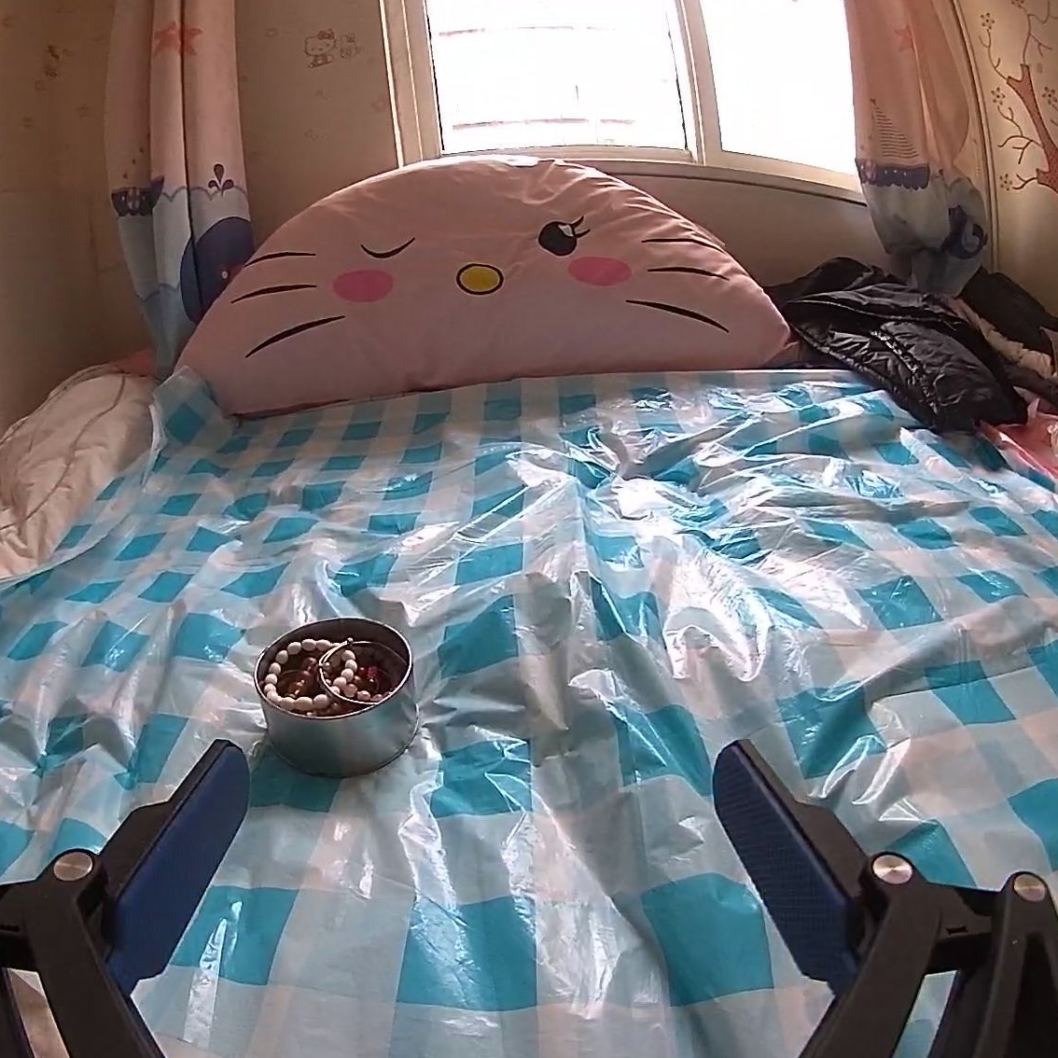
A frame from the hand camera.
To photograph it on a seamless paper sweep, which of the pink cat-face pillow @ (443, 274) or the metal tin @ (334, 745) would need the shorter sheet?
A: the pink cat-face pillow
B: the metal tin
B
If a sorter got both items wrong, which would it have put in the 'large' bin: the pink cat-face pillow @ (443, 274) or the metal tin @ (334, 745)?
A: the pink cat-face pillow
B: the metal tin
B
